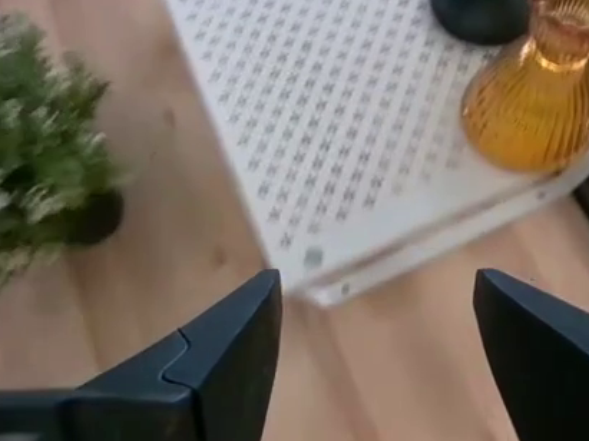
From the viewpoint of this photo, the amber holder at (552, 68) is 190 mm away.
From the viewpoint of this photo, the surface at (455, 10) is 251 mm away.
From the lens, the surface at (354, 377) is about 350 mm away.
From where the picture was taken, the surface at (231, 7) is about 295 mm away.
The distance between the lens and the surface at (278, 437) is 350 mm.
The camera is separated from the surface at (29, 6) by 524 mm.
